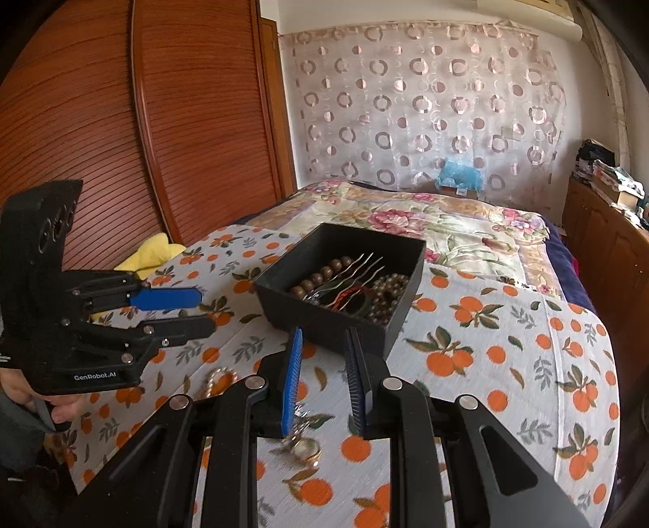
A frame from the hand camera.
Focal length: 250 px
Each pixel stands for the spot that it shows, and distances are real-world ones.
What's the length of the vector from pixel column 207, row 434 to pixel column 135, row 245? Estimated: 96.9 cm.
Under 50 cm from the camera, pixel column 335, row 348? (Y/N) Y
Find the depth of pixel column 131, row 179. Looks like 66.1 cm.
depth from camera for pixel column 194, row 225 95.1 cm.
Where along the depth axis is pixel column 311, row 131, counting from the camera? Somewhere near 202.4 cm.
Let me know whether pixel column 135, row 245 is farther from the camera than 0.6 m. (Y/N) Y
